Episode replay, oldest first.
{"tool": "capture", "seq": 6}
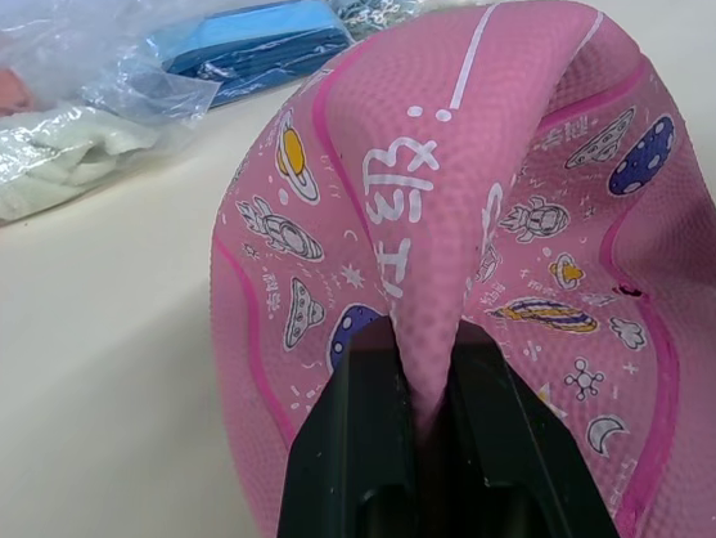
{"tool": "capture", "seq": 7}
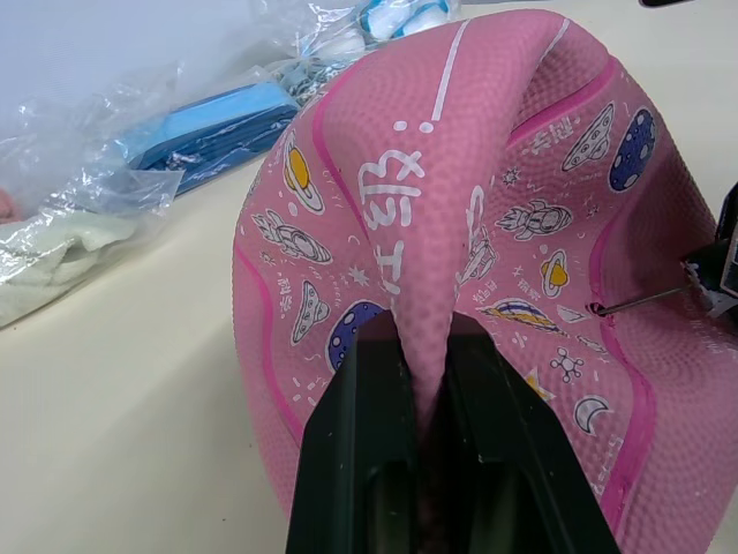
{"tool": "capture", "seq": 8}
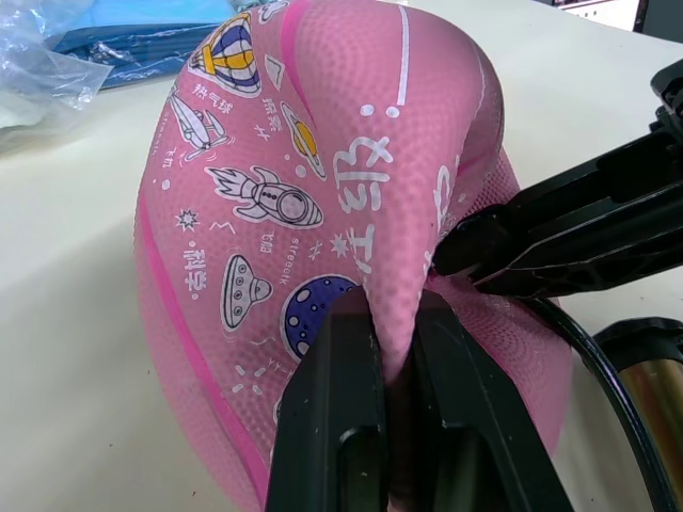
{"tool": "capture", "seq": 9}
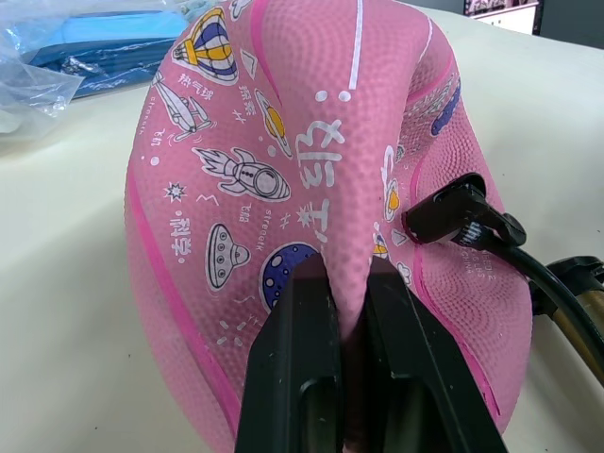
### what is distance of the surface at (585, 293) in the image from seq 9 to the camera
Its depth is about 7.4 inches.

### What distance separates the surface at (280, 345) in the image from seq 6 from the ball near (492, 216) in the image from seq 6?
Roughly 3.3 inches in a straight line.

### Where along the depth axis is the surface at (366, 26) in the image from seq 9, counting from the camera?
Roughly 3.4 inches.

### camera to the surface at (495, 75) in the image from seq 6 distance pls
The depth is 3.4 inches.

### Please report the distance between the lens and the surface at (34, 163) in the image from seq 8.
Roughly 12.0 inches.

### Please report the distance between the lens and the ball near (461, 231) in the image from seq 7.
The camera is 2.9 inches from the ball near (461, 231) in the image from seq 7.

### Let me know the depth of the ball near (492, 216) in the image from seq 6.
Approximately 3.0 inches.

